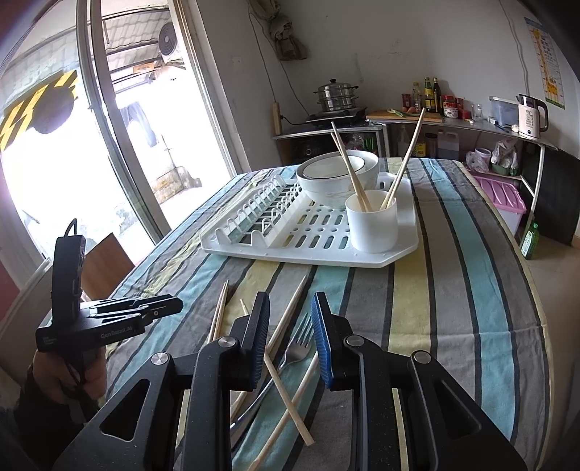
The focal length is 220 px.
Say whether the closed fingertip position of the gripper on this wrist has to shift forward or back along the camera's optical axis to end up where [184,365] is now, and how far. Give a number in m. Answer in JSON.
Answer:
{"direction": "back", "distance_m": 0.061}

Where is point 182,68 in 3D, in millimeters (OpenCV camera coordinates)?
(-1197, -1973, 1726)

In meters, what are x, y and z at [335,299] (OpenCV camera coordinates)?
(0.055, 0.065, 0.250)

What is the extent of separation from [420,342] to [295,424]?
0.140m

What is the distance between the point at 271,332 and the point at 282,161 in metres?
1.472

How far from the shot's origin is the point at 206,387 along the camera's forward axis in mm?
54

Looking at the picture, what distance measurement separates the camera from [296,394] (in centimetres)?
16.8

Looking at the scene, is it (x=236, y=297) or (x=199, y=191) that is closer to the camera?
(x=236, y=297)

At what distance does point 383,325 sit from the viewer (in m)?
0.205

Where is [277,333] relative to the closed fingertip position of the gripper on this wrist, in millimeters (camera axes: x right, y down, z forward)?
(-13, 62, 100)

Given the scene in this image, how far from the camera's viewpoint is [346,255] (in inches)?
11.30

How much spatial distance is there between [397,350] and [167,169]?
4.070 metres

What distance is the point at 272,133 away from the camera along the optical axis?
1.397 m

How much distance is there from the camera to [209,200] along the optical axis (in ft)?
2.108

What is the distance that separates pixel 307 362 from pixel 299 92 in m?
1.867

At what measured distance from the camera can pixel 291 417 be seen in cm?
15.3

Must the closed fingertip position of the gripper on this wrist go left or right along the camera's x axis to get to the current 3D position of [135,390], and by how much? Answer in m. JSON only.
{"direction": "left", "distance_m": 0.052}

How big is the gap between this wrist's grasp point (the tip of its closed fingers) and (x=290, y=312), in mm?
129

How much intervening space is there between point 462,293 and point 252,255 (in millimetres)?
299

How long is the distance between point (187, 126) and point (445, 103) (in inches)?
110.76

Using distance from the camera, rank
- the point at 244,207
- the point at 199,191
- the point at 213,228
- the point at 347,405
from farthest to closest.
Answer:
the point at 199,191 > the point at 244,207 > the point at 213,228 > the point at 347,405

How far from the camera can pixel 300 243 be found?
345mm

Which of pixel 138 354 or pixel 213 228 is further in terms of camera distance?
pixel 213 228

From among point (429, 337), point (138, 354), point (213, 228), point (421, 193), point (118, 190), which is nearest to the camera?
point (429, 337)

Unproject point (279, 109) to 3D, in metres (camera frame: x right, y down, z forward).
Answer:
(-0.062, -0.906, 1.322)

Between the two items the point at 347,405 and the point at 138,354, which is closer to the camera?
the point at 347,405

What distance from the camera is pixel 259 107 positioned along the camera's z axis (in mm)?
1247
